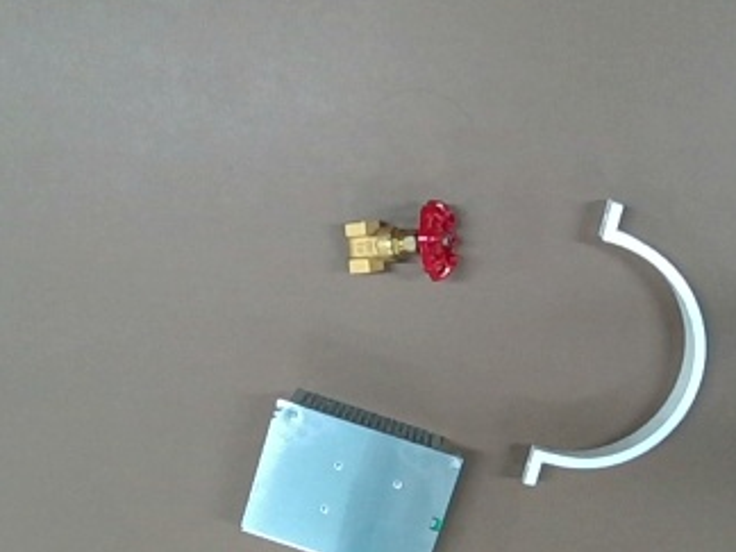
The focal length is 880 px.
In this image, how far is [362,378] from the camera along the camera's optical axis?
618 millimetres

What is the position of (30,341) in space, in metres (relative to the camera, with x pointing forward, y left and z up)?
(0.642, 0.243, -0.048)

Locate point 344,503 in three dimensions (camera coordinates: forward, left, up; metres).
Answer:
(0.591, 0.016, -0.154)

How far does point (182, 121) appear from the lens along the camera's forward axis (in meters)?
0.61

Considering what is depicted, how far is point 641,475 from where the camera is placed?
603mm

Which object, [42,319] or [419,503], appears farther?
[42,319]

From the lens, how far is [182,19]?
603mm

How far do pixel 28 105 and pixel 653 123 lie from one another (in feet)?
1.40

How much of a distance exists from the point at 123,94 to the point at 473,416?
32.8 cm

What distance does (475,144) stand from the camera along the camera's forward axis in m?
0.59

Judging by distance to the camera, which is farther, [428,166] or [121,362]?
[121,362]

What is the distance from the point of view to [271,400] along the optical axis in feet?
2.06

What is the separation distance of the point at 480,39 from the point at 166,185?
0.770 ft

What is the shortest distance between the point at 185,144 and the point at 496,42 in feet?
0.72

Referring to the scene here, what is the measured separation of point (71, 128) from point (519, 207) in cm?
31.3

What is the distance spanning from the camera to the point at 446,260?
56.9cm

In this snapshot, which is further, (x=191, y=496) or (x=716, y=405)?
(x=191, y=496)

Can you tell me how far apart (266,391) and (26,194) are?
219 mm

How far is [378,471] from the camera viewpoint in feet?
1.92

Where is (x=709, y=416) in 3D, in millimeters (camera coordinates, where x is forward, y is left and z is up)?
(593, -236, -97)

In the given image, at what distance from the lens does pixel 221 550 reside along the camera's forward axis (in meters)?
0.65
